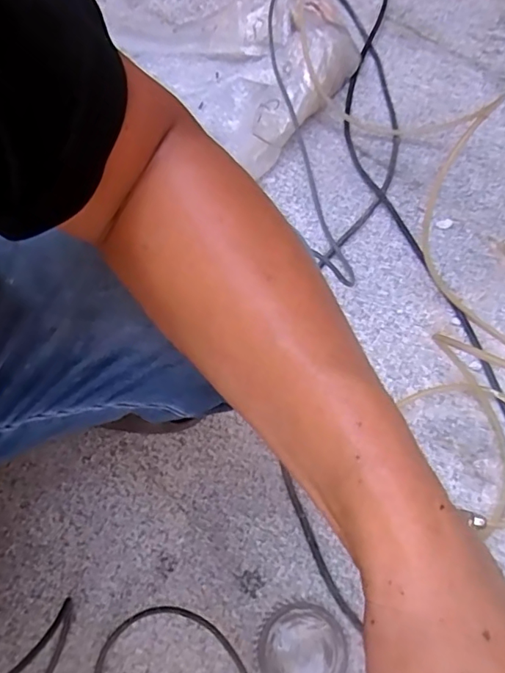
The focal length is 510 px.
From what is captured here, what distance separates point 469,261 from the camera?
2.526 ft

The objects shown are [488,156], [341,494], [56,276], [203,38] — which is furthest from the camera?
[203,38]

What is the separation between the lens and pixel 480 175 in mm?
845

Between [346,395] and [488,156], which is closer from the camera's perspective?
[346,395]

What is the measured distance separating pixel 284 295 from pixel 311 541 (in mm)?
462

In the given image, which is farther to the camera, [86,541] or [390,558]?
[86,541]

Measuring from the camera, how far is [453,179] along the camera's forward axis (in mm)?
839

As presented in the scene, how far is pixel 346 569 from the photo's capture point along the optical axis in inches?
23.17

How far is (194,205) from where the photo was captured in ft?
0.811

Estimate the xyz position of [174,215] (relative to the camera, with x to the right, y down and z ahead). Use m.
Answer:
(-0.037, -0.058, 0.248)

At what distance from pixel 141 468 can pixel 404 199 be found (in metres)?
0.579

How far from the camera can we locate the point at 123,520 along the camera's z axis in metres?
0.640

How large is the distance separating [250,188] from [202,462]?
0.471 metres

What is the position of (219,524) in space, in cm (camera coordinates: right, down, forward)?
(-4.0, 23.1, 62.4)

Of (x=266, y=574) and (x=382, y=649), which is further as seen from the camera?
(x=266, y=574)

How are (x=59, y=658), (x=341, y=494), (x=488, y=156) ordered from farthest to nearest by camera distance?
(x=488, y=156) > (x=59, y=658) > (x=341, y=494)

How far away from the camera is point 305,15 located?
0.906m

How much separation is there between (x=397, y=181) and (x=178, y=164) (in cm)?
67.8

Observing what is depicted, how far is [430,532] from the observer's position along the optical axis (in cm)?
17.7

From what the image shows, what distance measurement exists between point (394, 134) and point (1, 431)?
77.0 cm

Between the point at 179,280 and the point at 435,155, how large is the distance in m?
0.761

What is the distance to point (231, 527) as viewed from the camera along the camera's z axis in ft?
2.041

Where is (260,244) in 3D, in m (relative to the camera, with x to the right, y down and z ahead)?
(0.004, -0.043, 0.244)
